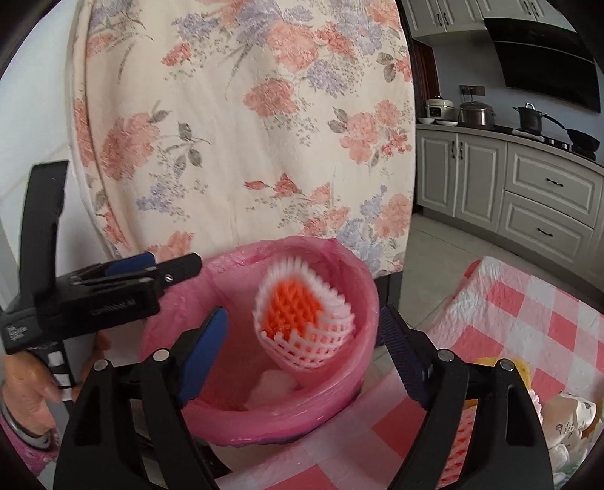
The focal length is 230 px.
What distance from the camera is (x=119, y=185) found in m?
0.247

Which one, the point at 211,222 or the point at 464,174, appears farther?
the point at 464,174

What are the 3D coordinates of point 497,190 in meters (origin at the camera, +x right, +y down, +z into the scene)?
(1.275, -0.388, 1.099)

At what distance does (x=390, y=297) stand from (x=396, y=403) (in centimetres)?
55.8

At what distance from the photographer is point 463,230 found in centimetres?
149.8

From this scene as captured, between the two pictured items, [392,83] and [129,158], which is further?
[392,83]

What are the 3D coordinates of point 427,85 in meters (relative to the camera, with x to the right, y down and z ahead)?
(1.174, -1.543, 1.557)

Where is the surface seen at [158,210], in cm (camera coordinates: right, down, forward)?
(-20.6, -5.5, 28.3)

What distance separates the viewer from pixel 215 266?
0.980 feet

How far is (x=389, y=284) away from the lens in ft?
2.136

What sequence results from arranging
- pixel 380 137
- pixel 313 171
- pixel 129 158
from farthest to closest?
1. pixel 380 137
2. pixel 313 171
3. pixel 129 158

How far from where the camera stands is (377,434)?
0.479 ft

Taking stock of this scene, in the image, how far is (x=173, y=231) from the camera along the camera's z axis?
1.012 feet

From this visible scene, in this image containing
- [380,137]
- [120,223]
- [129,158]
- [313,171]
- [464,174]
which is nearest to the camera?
[129,158]

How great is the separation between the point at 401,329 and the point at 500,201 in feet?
5.435

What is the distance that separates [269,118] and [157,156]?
0.183 m

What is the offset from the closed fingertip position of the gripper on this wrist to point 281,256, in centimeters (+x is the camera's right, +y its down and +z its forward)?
(-3.0, -2.7, 17.7)

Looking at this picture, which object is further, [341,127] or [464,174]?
[464,174]

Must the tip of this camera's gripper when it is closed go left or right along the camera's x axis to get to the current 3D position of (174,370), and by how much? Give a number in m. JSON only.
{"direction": "left", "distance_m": 0.048}

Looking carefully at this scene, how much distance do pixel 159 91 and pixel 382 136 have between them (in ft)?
1.459

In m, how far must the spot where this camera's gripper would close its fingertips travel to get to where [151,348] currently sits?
0.159

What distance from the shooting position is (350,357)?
0.475 ft

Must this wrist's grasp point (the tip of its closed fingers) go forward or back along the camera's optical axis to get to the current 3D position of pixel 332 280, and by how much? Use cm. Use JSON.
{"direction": "forward", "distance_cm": 15.0}

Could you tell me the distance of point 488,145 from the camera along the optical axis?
1031 millimetres

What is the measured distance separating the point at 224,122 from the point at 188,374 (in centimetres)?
34.7

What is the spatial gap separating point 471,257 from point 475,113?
3.366 feet

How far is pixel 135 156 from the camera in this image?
235 millimetres
